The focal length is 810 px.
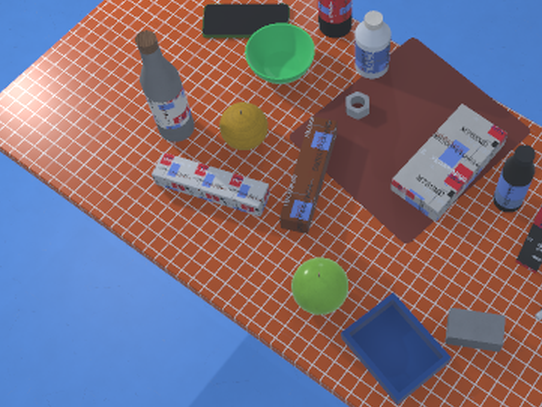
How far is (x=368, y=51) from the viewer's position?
1.334m

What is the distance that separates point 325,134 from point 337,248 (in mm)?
190

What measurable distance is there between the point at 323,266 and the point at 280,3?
0.556 m

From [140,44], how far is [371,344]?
545mm

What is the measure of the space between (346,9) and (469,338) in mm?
603

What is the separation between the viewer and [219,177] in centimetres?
129.1

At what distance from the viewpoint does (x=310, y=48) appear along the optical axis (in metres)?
1.398

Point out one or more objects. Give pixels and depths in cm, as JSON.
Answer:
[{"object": "phone", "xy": [242, 18], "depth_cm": 147.0}, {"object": "box", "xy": [210, 183], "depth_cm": 128.8}, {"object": "block", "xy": [475, 329], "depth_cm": 114.1}]

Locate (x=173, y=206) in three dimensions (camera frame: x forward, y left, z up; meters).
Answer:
(1.315, 0.155, -0.005)

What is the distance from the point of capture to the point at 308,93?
1394 millimetres

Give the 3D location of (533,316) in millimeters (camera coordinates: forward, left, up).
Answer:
(1177, -393, -168)

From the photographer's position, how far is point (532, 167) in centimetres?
115.9

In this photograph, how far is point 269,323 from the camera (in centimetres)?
121.0

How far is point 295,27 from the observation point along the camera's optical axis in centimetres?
140.5

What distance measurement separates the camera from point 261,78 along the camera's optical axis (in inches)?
54.37
